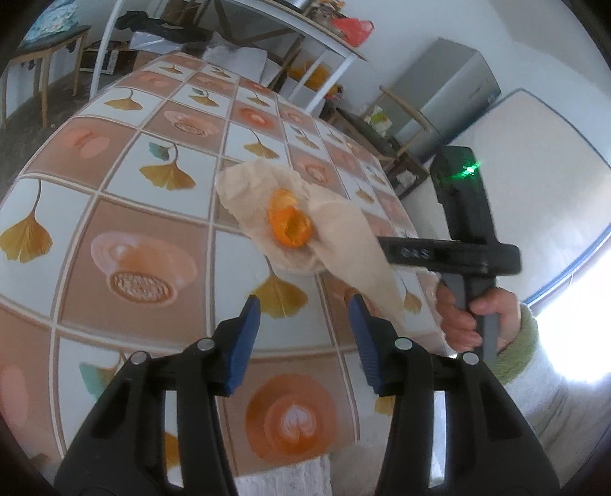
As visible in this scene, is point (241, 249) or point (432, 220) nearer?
point (241, 249)

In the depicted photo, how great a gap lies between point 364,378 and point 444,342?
0.601ft

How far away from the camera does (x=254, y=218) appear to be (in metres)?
0.200

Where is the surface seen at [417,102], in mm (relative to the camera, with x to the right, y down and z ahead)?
(975, -1242, 1641)

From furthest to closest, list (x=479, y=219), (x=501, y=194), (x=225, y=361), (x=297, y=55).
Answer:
(x=297, y=55)
(x=501, y=194)
(x=479, y=219)
(x=225, y=361)

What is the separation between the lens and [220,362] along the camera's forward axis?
6.8cm

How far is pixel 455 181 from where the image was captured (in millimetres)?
142

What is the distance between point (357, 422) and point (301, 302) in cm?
10.8

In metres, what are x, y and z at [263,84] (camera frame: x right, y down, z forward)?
(-0.286, -1.046, 1.275)

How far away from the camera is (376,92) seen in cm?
204.7

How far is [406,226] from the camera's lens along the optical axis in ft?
1.424

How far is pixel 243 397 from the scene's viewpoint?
0.111m

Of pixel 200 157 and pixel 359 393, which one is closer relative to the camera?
pixel 359 393

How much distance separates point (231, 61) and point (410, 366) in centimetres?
153.1

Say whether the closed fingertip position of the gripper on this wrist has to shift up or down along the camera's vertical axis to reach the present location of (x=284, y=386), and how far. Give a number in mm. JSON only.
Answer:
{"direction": "down", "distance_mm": 56}

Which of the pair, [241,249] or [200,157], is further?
[200,157]

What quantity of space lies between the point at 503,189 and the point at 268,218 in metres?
1.879

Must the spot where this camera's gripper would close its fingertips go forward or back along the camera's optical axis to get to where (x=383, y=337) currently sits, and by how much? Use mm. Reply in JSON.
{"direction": "back", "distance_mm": 49}

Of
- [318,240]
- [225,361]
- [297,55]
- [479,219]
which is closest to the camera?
[225,361]

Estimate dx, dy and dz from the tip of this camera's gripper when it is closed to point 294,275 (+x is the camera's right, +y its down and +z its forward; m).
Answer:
(-0.010, -0.008, 0.063)

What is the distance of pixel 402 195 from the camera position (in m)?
1.775

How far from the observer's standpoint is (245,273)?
0.166 m

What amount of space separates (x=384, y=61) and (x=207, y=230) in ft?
8.391

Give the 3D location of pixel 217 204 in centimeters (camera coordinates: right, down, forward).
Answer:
(-7.6, -3.2, 18.7)

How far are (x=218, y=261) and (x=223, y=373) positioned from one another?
0.105 meters

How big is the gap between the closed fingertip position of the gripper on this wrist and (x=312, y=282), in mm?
69

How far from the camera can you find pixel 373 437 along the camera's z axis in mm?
133
